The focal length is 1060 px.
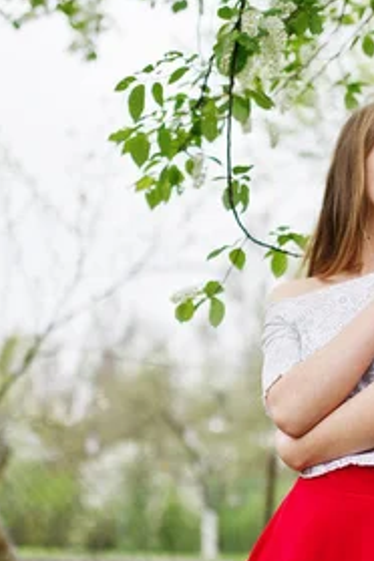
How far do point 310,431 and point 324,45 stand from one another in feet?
7.03

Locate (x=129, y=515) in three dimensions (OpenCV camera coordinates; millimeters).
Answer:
(-550, 2274, 10298)

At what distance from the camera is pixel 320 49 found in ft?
12.8

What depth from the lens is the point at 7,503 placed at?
32.0 feet

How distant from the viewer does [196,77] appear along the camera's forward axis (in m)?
3.17

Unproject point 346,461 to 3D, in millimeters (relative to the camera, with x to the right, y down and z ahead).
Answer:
(326, 369, 2146)

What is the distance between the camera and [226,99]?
128 inches

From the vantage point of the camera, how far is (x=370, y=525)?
6.88 feet

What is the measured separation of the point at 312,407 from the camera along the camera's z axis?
2.16m

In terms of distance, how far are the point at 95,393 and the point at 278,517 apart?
30.1ft

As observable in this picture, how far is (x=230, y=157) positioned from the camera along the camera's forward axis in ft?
9.57

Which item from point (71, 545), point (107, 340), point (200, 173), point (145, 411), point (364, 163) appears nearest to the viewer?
point (364, 163)

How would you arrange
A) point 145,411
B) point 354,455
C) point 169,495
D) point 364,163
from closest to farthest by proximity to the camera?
point 354,455 < point 364,163 < point 169,495 < point 145,411

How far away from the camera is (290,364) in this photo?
2325 mm

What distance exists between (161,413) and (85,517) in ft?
48.0

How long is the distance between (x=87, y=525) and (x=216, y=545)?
8192 millimetres

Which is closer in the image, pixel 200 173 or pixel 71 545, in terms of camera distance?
pixel 200 173

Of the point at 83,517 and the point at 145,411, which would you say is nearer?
the point at 83,517

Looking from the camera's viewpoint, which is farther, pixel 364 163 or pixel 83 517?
pixel 83 517

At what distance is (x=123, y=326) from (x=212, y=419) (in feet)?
41.3

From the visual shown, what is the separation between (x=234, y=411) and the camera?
27.4m

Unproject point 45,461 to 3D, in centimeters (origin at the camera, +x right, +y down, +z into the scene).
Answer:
(-120, 154, 911)

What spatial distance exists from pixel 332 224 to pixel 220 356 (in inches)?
927
